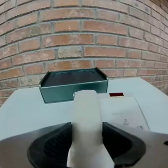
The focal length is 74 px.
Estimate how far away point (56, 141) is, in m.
0.069
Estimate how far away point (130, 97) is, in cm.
17.7
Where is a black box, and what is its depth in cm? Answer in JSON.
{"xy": [73, 85], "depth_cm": 24.8}
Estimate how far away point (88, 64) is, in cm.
37.0
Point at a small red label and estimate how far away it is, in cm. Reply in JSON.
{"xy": [116, 94], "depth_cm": 18.4}
